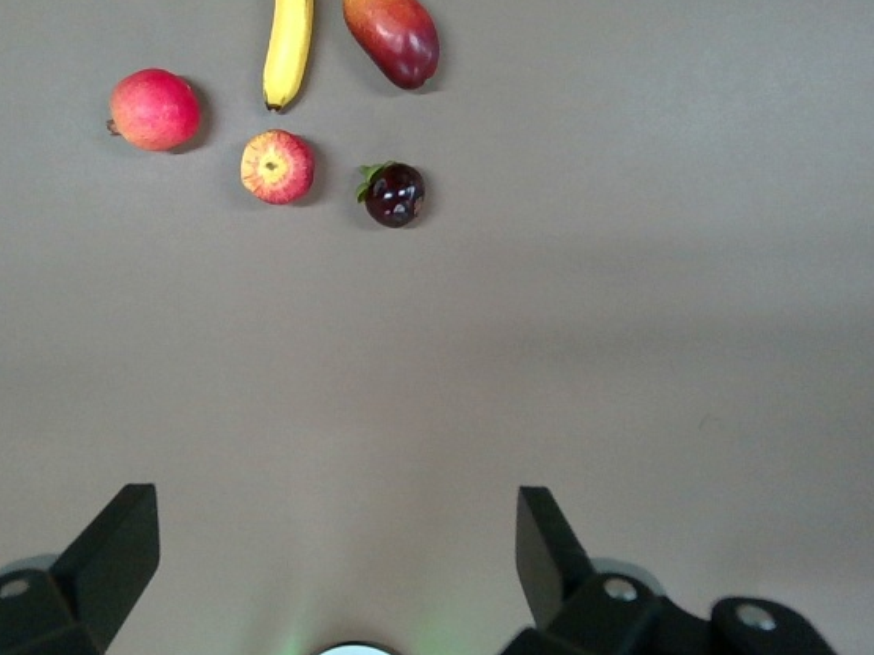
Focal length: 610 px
- The dark purple round fruit: still ahead of the fingertips after they advance 86 centimeters in the direction they face? Reply YES or NO.
- NO
- The small red-yellow apple: still ahead of the fingertips after they advance 20 centimeters in the direction they face? Reply YES or NO.
- YES
- teleop check: sideways distance from claw to the dark purple round fruit? No need to be exact. Reply in plain English.
- Centering the tool tip on the dark purple round fruit calls for a sideways translation of 3 centimeters to the right.
- Is the small red-yellow apple on the gripper's right or left side? Reply in plain English.
- To center on the small red-yellow apple, the arm must translate left.
- The small red-yellow apple relative to the end effector axis, up/down, as seen from the wrist camera? No need to be exact. Reply in plain English.
- In the end effector's frame, the small red-yellow apple's up/down displacement from the approach line is 14 centimeters up.
